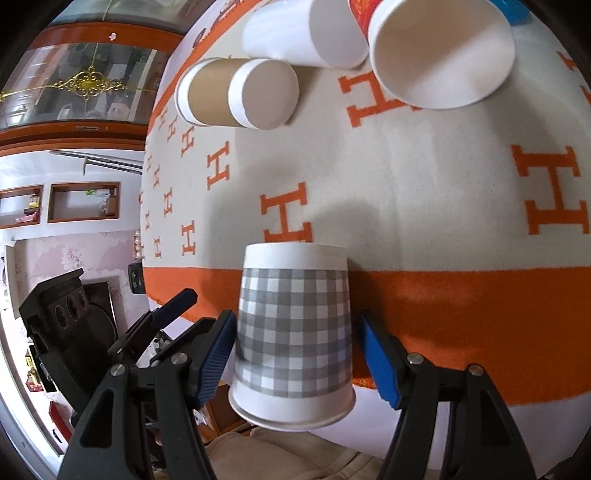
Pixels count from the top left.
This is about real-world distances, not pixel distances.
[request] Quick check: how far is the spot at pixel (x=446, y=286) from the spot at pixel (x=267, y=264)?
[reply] I'd say 86mm.
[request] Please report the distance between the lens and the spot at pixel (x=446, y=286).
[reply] That's 92mm.
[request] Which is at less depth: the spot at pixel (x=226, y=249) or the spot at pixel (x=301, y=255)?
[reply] The spot at pixel (x=301, y=255) is closer to the camera.
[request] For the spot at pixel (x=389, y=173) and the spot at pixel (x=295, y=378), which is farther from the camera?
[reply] That would be the spot at pixel (x=389, y=173).
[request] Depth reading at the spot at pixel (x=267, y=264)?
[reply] Its depth is about 96mm.
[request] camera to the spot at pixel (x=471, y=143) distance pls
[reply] That's 75mm.
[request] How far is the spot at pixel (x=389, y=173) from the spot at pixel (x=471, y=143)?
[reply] About 49mm.
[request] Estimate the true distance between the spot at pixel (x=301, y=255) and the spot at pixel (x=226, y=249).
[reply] Approximately 135mm.
